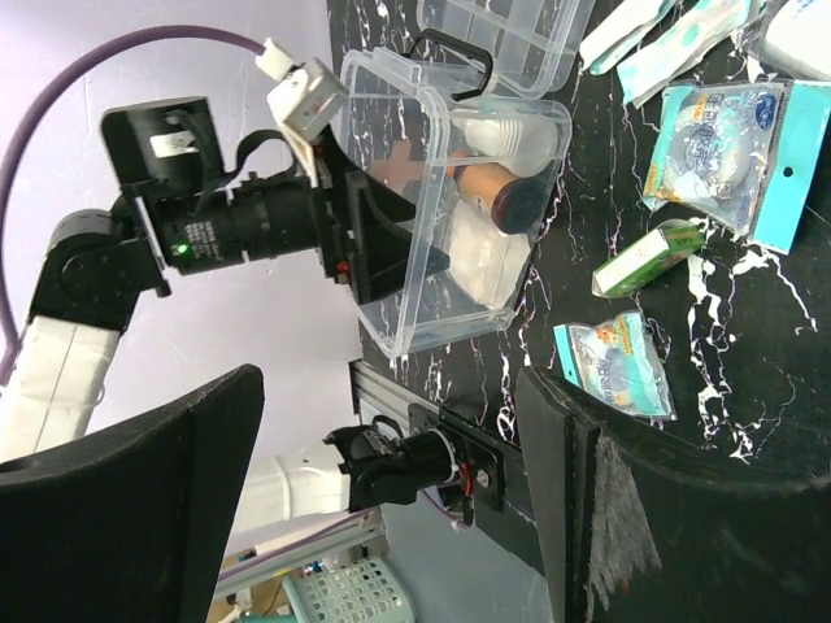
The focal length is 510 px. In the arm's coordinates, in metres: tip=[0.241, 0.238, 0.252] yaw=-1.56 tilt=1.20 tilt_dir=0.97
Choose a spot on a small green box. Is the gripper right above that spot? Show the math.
Small green box: pixel (677, 239)
Going straight down, the gripper lands at: (818, 288)
Error right in the image ≈ -0.065 m
Error up in the image ≈ 0.016 m
Image right, in the arm's axes = (cos(yaw), sin(yaw)) = (cos(-1.56), sin(-1.56)) = (0.011, -1.000)
Image up, in the arm's axes = (-sin(yaw), cos(yaw)) = (1.000, 0.011)
Move = error right × image right + error up × image up = -0.065 × (0.011, -1.000) + 0.016 × (1.000, 0.011) = (0.015, 0.065) m
Target = tip + move = (0.241, 0.238) + (0.015, 0.065) = (0.256, 0.303) m
Distance to move = √(0.015² + 0.065²) = 0.067 m
Lined up (within 0.02 m)? 0.067 ≥ 0.02, so no
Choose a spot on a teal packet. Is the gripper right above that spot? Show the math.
Teal packet: pixel (740, 146)
Going straight down, the gripper lands at: (818, 288)
Error right in the image ≈ -0.041 m
Error up in the image ≈ 0.066 m
Image right, in the arm's axes = (cos(yaw), sin(yaw)) = (cos(-1.56), sin(-1.56)) = (0.011, -1.000)
Image up, in the arm's axes = (-sin(yaw), cos(yaw)) = (1.000, 0.011)
Move = error right × image right + error up × image up = -0.041 × (0.011, -1.000) + 0.066 × (1.000, 0.011) = (0.066, 0.042) m
Target = tip + move = (0.241, 0.238) + (0.066, 0.042) = (0.307, 0.280) m
Distance to move = √(0.066² + 0.042²) = 0.078 m
Lined up (within 0.02 m)? 0.078 ≥ 0.02, so no
